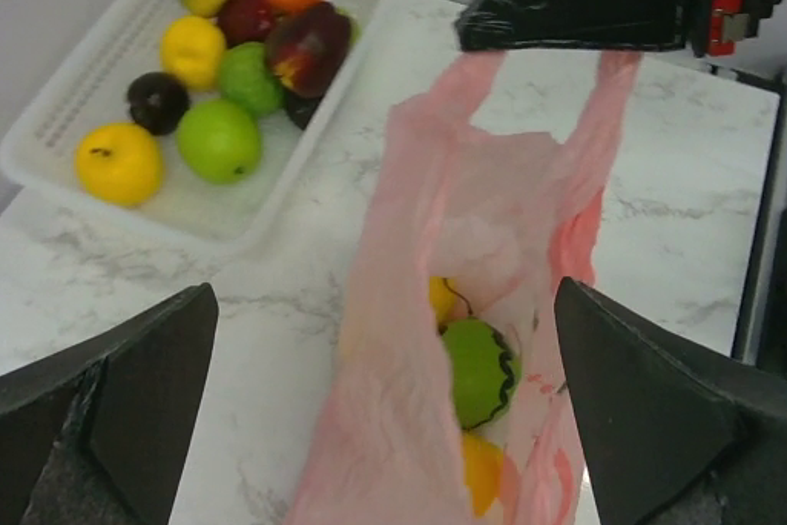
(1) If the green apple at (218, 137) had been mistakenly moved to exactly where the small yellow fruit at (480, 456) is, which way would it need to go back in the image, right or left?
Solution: left
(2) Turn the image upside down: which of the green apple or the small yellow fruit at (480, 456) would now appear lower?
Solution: the green apple
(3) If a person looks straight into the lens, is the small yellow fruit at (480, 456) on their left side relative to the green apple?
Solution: yes
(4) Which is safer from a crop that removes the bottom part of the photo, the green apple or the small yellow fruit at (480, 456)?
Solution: the green apple
